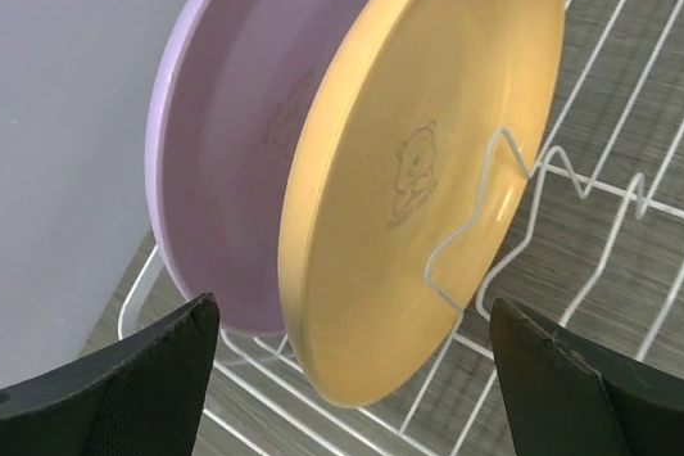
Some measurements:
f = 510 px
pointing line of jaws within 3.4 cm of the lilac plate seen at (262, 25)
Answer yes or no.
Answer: No
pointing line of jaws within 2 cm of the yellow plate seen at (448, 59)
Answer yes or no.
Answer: No
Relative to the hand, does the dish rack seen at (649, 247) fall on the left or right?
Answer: Right
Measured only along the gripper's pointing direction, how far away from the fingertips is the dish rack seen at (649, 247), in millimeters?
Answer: 94 mm
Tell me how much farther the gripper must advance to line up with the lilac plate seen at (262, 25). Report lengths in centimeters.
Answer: 9.9 cm
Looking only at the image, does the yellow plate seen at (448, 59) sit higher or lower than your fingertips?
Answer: Higher
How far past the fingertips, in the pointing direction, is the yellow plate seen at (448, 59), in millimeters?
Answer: 104 mm
